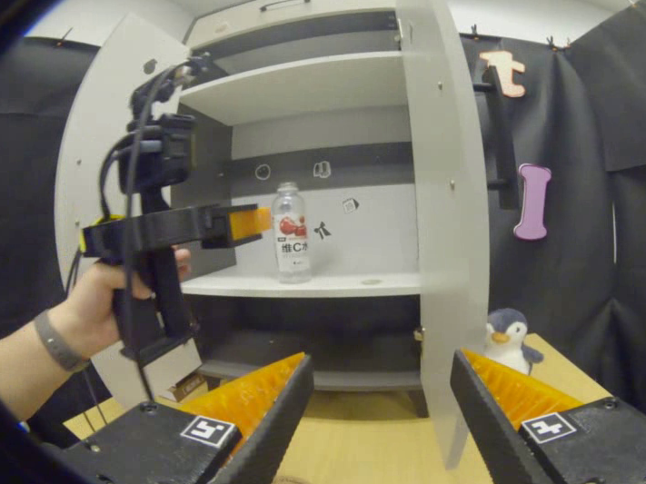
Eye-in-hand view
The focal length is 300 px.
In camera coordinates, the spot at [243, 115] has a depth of sixty-eight centimetres.
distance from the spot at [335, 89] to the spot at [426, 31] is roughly thirty-eight centimetres
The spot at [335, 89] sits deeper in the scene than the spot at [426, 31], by thirty-four centimetres.
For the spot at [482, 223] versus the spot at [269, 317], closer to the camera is the spot at [482, 223].
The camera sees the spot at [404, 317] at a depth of seventy-five centimetres.
